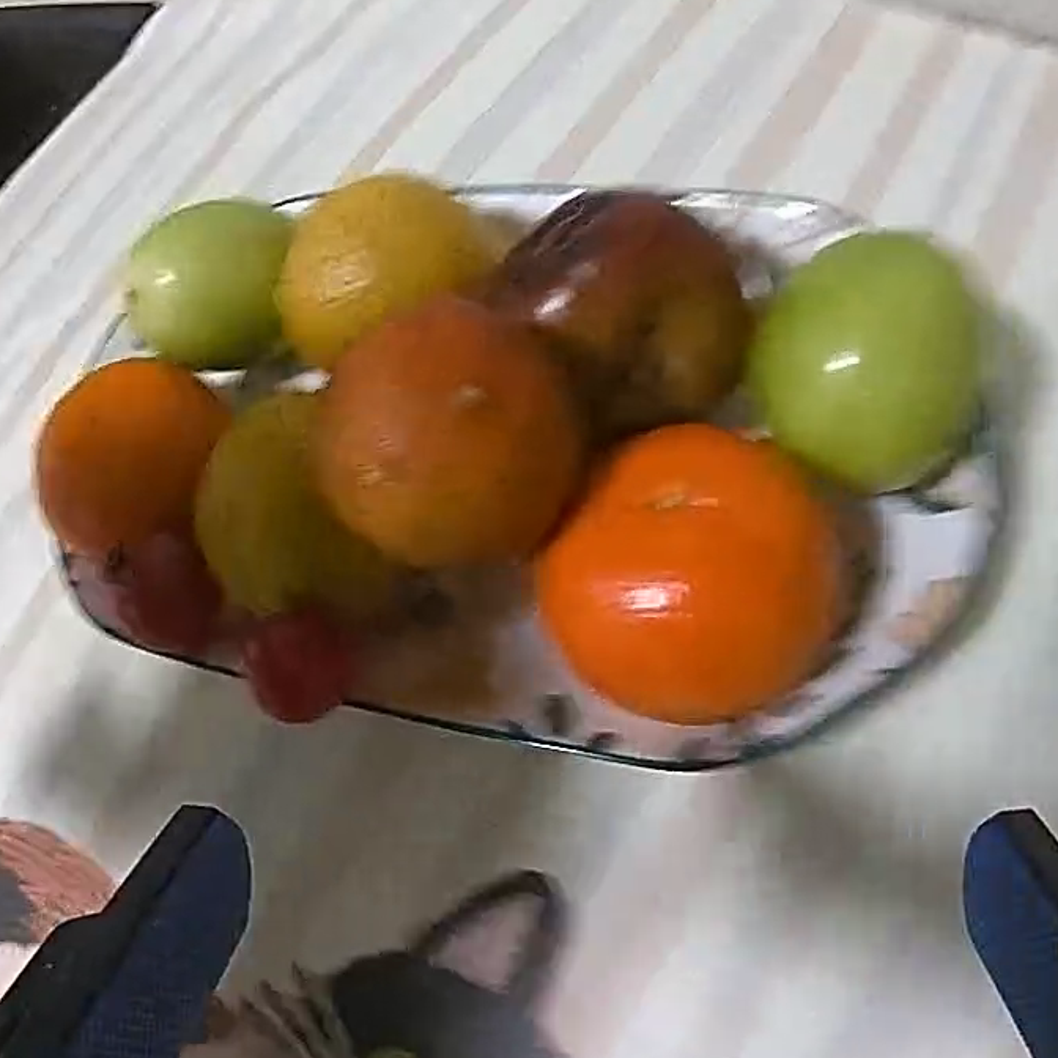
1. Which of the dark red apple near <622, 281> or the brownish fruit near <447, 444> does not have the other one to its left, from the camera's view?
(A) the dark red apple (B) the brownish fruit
(B)
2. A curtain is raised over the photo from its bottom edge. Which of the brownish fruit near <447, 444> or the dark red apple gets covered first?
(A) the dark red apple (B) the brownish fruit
(B)
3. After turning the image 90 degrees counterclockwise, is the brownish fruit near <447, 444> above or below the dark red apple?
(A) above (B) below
(B)
